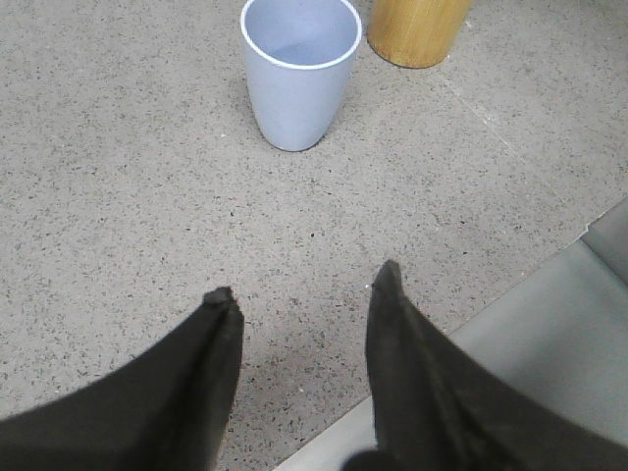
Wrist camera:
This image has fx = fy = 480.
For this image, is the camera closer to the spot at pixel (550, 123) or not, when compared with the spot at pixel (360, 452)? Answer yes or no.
No
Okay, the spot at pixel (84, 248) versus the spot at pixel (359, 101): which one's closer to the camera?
spot at pixel (84, 248)
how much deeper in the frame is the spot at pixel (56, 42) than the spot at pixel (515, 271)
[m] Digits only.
0.062
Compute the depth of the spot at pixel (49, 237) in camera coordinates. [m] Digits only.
0.335
